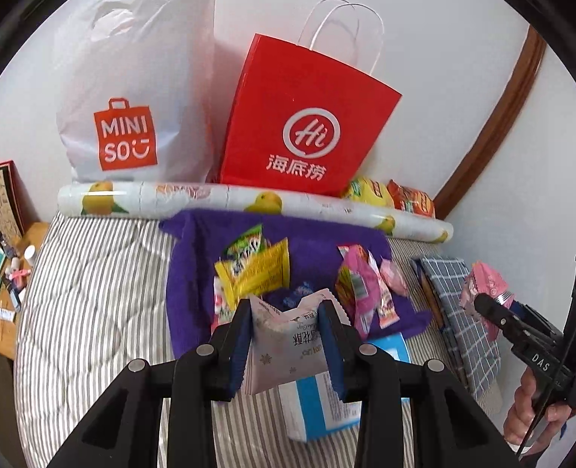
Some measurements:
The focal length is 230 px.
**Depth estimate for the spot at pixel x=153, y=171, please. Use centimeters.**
~26.8 cm

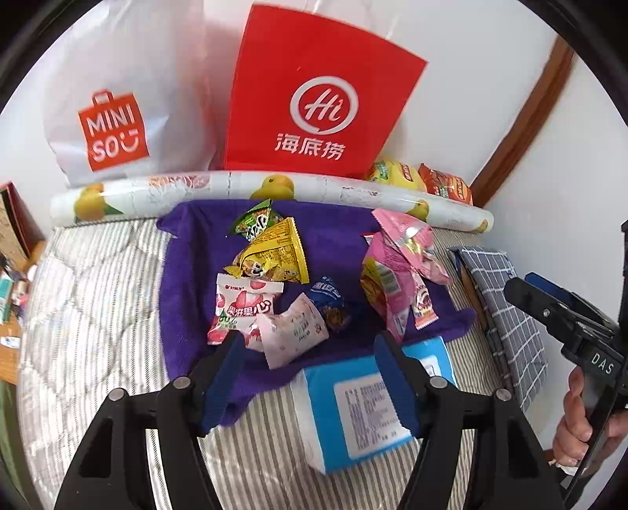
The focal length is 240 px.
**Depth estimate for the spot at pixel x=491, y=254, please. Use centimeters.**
~42.3 cm

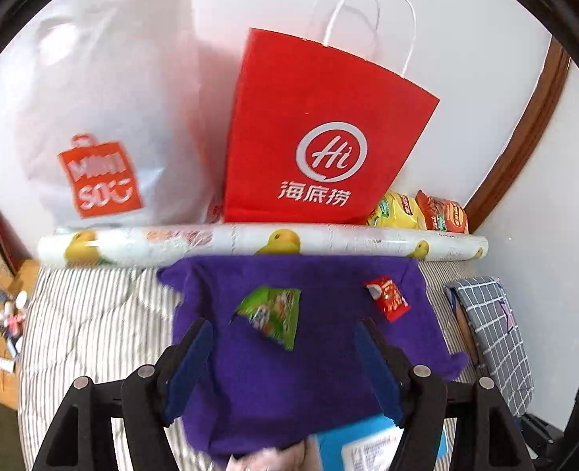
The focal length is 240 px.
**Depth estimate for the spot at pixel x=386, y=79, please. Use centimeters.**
~20.2 cm

